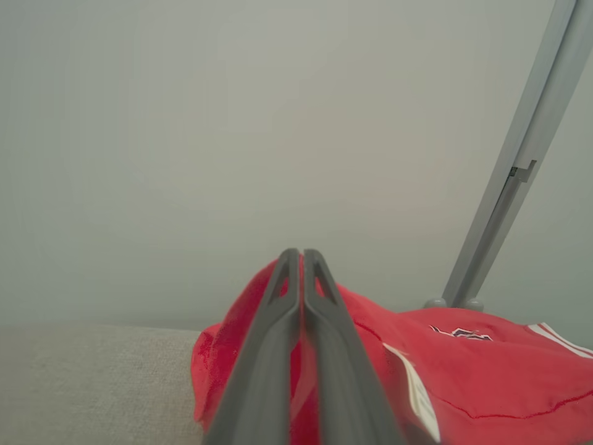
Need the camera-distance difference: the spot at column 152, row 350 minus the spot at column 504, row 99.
-161 millimeters.
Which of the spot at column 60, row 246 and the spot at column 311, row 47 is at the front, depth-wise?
The spot at column 311, row 47.
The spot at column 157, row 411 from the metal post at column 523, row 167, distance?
529 millimeters.
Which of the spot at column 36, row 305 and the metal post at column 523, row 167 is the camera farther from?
The spot at column 36, row 305.
